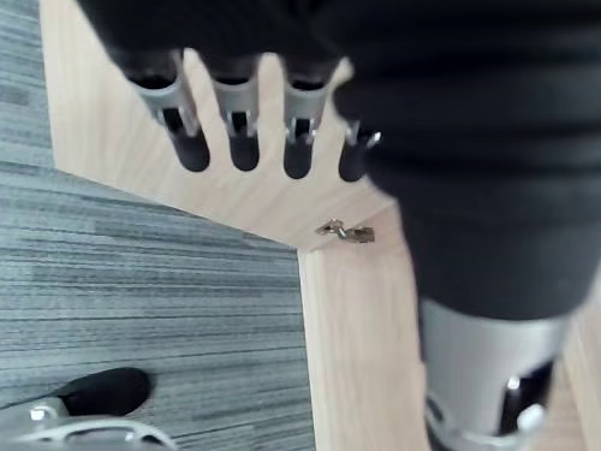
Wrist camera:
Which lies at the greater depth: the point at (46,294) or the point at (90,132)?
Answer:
point at (46,294)
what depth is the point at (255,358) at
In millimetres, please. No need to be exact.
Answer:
612
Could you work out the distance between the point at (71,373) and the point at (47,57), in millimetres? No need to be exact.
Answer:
391
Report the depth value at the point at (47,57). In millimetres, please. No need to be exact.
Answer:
321
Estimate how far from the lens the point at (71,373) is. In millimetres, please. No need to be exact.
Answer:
480
